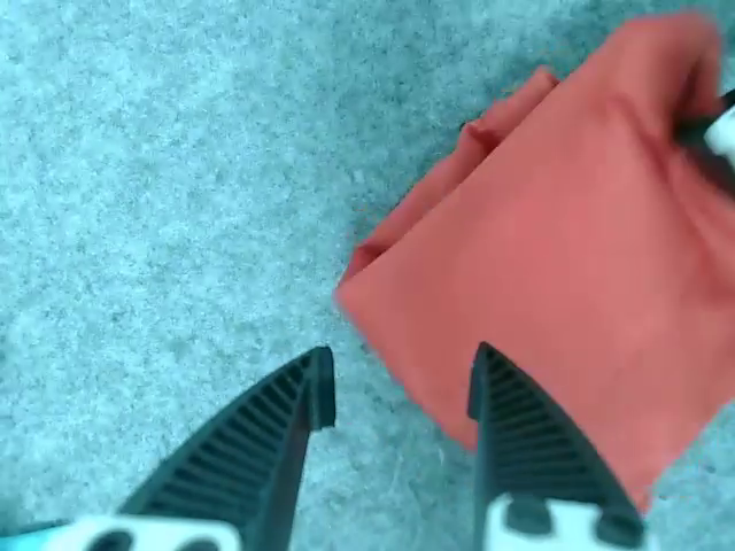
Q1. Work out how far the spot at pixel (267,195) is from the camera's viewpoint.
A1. Roughly 226 mm from the viewpoint.

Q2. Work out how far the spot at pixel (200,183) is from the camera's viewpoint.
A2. Roughly 226 mm from the viewpoint.

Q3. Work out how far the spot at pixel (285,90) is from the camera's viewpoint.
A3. Roughly 221 mm from the viewpoint.

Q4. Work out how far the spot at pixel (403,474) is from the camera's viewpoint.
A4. Roughly 236 mm from the viewpoint.

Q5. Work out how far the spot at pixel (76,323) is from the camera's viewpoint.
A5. Roughly 234 mm from the viewpoint.

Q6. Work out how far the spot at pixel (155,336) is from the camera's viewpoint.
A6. Roughly 234 mm from the viewpoint.

